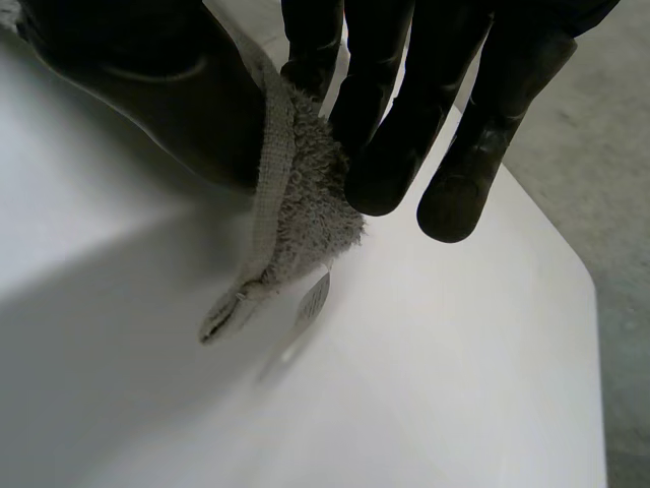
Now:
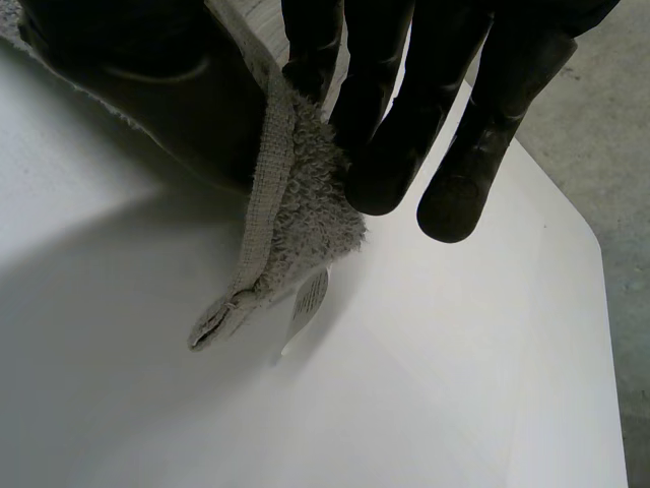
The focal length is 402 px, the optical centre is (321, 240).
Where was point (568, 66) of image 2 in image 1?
[565, 111]
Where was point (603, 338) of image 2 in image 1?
[592, 381]
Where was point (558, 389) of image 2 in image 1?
[542, 435]
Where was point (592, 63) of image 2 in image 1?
[588, 112]
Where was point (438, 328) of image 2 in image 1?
[429, 378]
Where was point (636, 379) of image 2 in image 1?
[629, 417]
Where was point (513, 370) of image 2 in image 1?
[499, 417]
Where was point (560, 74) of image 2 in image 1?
[558, 121]
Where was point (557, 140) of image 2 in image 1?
[554, 182]
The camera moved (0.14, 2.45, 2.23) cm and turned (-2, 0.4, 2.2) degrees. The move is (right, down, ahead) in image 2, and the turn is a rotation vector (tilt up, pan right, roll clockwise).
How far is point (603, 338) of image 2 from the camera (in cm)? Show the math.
In image 1: (592, 381)
Lens distortion: small
Without the rotation = (592, 381) rotated by (2, -0.4, -2.2) degrees = (590, 355)
Parallax in y = 355 - 338 = 17 px
Pixels from centre = 355 - 240 = 115 px
Depth = (focal length × move down - pixels from centre × move ahead) / parallax = (402 × 2.45 - 115 × 2.23) / 17 = (984.9 - 256.45) / 17 = 728.45 / 17 = 42.9 cm
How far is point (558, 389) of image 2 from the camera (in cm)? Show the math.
In image 1: (542, 435)
Lens distortion: small
Without the rotation = (542, 435) rotated by (2, -0.4, -2.2) degrees = (542, 409)
Parallax in y = 409 - 389 = 20 px
Pixels from centre = 409 - 240 = 169 px
Depth = (focal length × move down - pixels from centre × move ahead) / parallax = (402 × 2.45 - 169 × 2.23) / 20 = (984.9 - 376.87) / 20 = 608.03 / 20 = 30.4 cm
